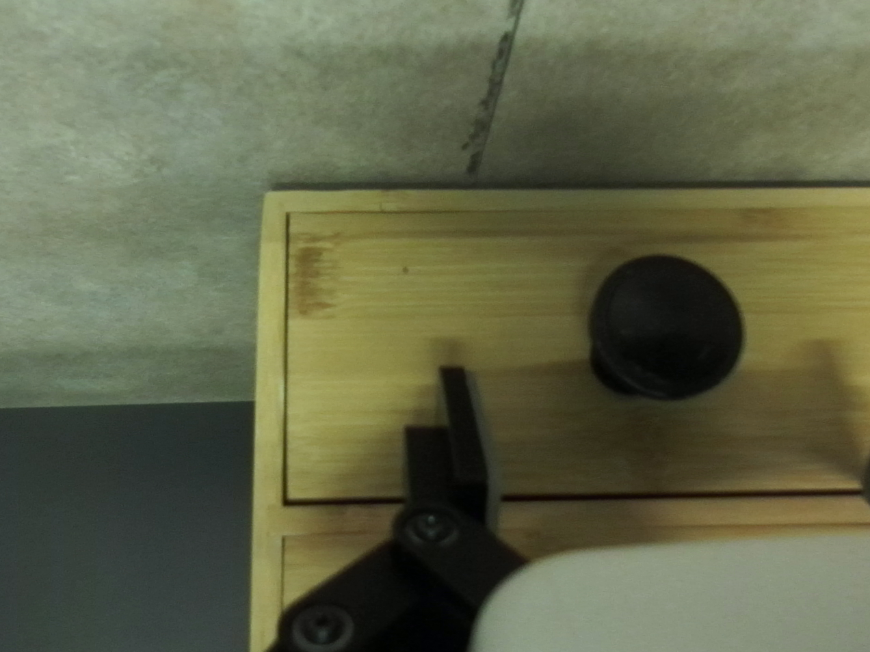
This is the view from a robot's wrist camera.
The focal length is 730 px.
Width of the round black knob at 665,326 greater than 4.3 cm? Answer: Nope.
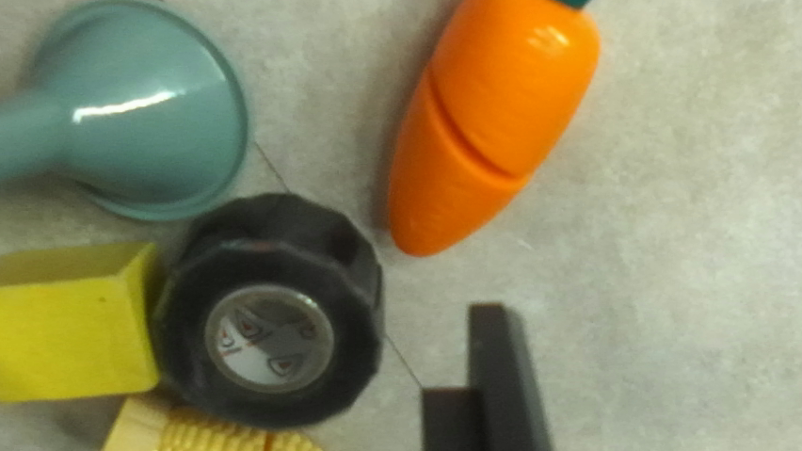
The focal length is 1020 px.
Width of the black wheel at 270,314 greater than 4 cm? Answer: Yep.
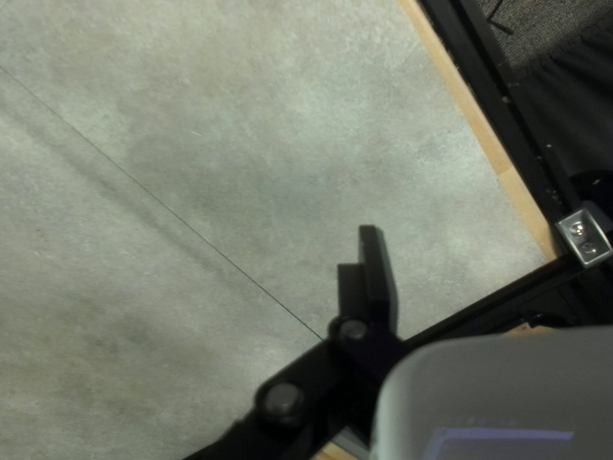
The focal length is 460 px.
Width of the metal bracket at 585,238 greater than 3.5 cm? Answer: Nope.
